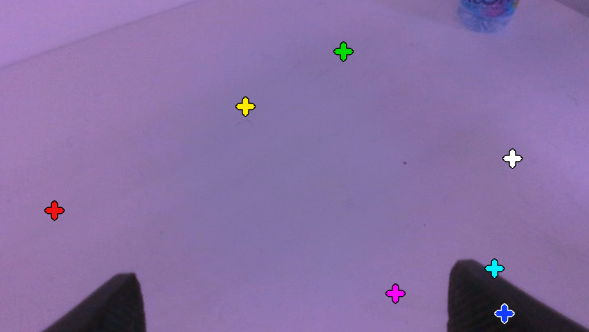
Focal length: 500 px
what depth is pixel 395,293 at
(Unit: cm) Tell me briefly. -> Pixel 395,293 sits about 38 cm away.
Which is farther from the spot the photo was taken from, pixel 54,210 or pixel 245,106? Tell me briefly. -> Pixel 245,106 is further away.
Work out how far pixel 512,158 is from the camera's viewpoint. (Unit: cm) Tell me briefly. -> Around 47 cm.
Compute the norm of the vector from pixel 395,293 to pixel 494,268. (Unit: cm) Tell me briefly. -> Around 8 cm, point to point.
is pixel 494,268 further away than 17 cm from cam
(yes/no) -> Yes
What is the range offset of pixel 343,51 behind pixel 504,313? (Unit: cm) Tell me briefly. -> Roughly 49 cm farther from the camera.
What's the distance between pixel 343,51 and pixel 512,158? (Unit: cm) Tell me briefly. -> Roughly 22 cm in a straight line.
